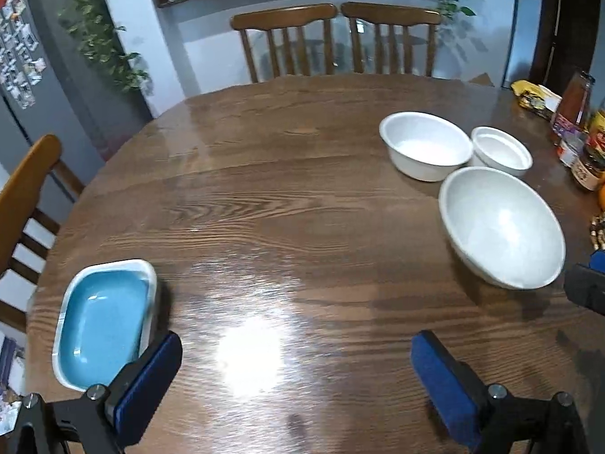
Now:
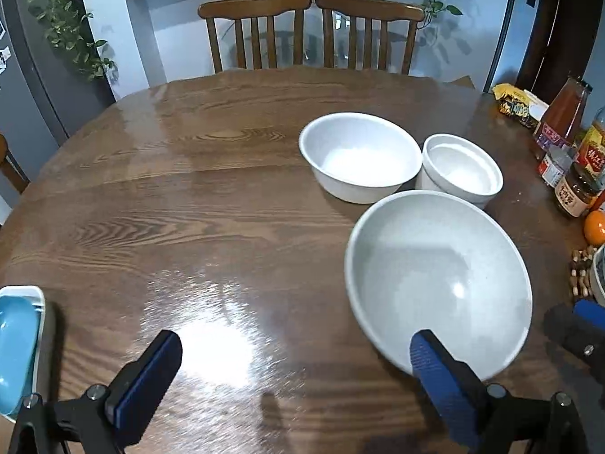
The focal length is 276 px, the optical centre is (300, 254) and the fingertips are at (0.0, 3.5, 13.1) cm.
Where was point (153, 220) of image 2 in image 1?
[252, 198]
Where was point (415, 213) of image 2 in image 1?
[476, 184]
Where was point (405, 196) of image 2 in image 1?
[468, 171]
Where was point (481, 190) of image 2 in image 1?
[518, 167]
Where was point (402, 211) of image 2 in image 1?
[466, 183]
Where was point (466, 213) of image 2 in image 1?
[511, 183]
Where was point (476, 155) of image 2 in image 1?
[509, 142]
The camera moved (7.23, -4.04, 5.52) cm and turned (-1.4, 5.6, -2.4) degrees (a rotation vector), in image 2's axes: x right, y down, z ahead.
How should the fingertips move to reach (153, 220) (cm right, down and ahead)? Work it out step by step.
In image 1: (252, 198)
Lens distortion: too large to triangulate
Depth by eye: about 25.9 cm
Right of the camera: about -15.4 cm
Down from the camera: about -3.6 cm
From the fingertips = (right, down, depth) - fingertips = (-15.4, -3.6, 25.9) - (0.0, 3.5, 13.1) = (-15.4, -7.1, 12.8) cm
Between the fingers? no
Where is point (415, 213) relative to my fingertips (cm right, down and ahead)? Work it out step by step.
In image 1: (476, 184)
Lens distortion: too large to triangulate
Depth by eye: about 19.8 cm
Right of the camera: about 8.9 cm
Down from the camera: about -3.2 cm
From the fingertips = (right, down, depth) - fingertips = (8.9, -3.2, 19.8) - (0.0, 3.5, 13.1) = (8.9, -6.7, 6.7) cm
Between the fingers? no
